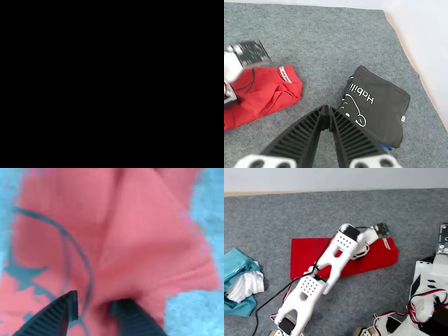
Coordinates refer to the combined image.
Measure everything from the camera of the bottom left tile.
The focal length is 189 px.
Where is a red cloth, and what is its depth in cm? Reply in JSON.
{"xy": [144, 246], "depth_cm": 12.1}
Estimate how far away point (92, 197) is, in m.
0.13
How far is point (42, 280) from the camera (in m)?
0.15
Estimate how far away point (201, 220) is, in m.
0.13
